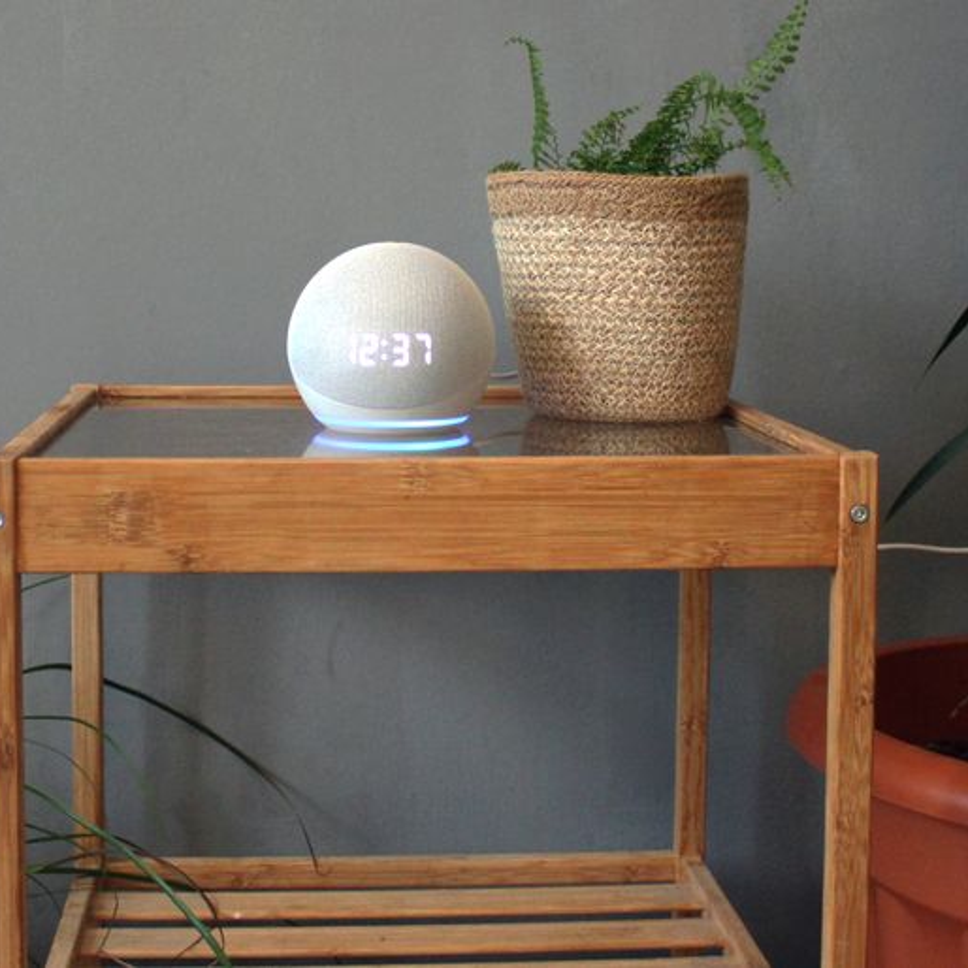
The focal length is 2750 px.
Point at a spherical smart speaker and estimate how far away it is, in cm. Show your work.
Pixel: (390, 341)
Edges: (287, 345), (496, 338)
Apparent size = √((496 − 287)² + (345 − 338)²) = 209 px
True size ≈ 10.0 cm
Distance from the camera = focal length × true size ÷ apparent size = 2750 × 10.0 ÷ 209 = 131.6 cm
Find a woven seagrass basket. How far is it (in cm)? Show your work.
Pixel: (624, 290)
Edges: (552, 172), (697, 419)
Apparent size = √((697 − 552)² + (419 − 172)²) = 286 px
True size ≈ 14.2 cm
Distance from the camera = focal length × true size ÷ apparent size = 2750 × 14.2 ÷ 286 = 136.5 cm
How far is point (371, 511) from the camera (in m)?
1.202
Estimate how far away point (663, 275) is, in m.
1.361
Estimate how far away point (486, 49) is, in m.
1.573
